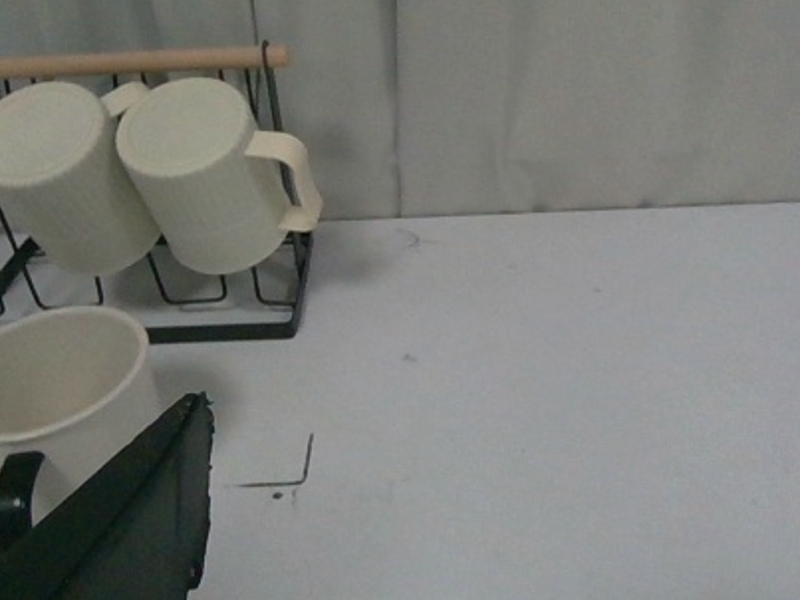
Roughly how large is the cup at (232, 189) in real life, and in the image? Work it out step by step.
Real size ≈ 11.6 cm
Edge pixels: (174, 82), (268, 255)
Apparent size = √((268 - 174)² + (255 - 82)²) = 197 px
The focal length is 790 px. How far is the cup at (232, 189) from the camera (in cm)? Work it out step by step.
Depth = focal length · real size / apparent size = 790 · 11.6 / 197 = 46.5 cm
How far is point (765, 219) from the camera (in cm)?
63.8
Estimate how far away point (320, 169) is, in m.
0.612
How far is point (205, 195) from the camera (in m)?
0.435
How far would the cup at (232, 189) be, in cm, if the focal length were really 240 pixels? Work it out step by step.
Depth = focal length · real size / apparent size = 240 · 11.6 / 197 = 14.1 cm
